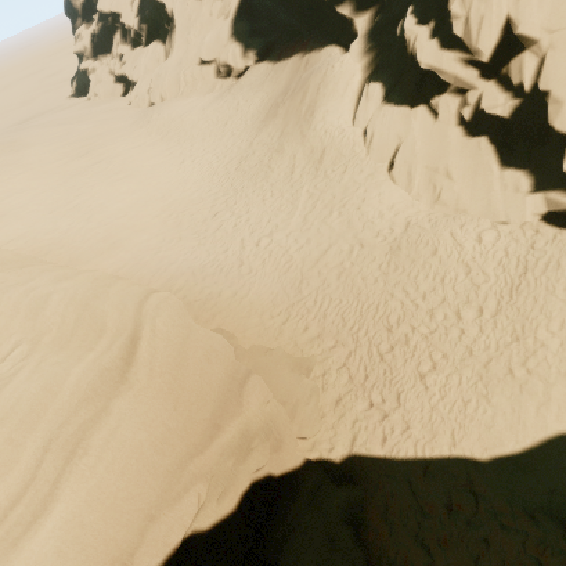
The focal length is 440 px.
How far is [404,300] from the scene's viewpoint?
12.8m

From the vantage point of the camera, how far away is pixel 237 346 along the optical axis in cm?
1291

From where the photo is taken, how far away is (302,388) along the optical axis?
11.3 m

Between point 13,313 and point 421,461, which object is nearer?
point 13,313

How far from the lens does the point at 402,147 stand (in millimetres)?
17199

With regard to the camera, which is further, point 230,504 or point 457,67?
point 457,67

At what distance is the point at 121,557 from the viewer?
6479 millimetres

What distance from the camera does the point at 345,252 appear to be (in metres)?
15.0

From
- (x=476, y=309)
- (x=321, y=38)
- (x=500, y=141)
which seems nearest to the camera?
(x=476, y=309)

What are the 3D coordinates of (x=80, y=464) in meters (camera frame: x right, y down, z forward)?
(-3.24, 2.91, 6.85)

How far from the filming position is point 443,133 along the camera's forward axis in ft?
54.4

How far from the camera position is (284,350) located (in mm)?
13015

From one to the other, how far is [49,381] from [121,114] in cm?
3661

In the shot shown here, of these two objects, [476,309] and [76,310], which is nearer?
[76,310]

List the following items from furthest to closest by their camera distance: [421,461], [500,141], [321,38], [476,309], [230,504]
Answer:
1. [321,38]
2. [500,141]
3. [476,309]
4. [421,461]
5. [230,504]

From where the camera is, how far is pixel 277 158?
69.4 ft

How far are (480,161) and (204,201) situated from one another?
1152 centimetres

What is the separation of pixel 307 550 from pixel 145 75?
45.2m

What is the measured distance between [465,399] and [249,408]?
5053 millimetres

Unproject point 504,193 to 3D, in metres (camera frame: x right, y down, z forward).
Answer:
(6.70, -2.70, 13.86)

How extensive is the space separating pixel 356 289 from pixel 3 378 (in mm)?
9609

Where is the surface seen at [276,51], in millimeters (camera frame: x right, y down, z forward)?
(-585, -16908, 33195)

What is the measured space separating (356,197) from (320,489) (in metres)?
10.6
